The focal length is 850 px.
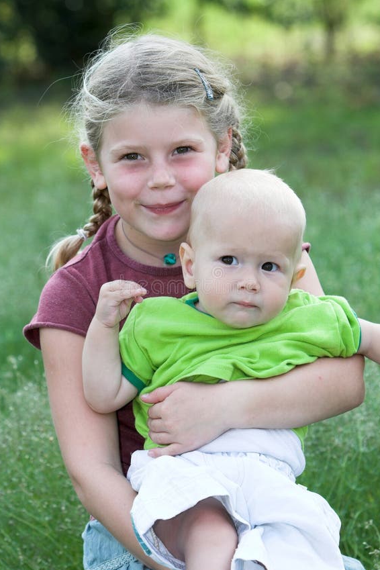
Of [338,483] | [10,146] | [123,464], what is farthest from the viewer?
[10,146]

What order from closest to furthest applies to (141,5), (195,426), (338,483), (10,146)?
(195,426) < (338,483) < (10,146) < (141,5)

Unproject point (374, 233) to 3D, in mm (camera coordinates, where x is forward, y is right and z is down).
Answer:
(4827, 1047, -293)

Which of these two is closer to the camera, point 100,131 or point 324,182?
point 100,131

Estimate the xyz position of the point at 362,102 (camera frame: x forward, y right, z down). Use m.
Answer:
(9.92, 2.01, -2.13)

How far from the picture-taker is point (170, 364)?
6.90 feet

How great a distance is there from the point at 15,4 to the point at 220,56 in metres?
9.47

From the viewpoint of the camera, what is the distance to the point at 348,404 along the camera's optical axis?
221 centimetres

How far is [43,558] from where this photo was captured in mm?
2748

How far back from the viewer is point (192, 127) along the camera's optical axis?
7.56ft

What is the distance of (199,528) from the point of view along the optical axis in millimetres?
1883

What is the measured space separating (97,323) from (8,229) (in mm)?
4567

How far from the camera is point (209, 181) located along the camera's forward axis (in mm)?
2161

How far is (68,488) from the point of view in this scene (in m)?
2.90

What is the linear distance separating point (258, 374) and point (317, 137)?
724cm

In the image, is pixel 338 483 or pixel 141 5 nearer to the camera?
pixel 338 483

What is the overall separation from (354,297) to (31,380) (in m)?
1.57

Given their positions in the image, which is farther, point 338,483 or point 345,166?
point 345,166

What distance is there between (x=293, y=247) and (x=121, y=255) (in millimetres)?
572

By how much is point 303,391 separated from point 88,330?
0.56 metres

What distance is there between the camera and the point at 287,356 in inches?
82.6

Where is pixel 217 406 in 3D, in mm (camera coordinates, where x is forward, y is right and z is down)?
(2029, 66, 289)

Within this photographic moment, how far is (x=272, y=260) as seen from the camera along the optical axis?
2.06m
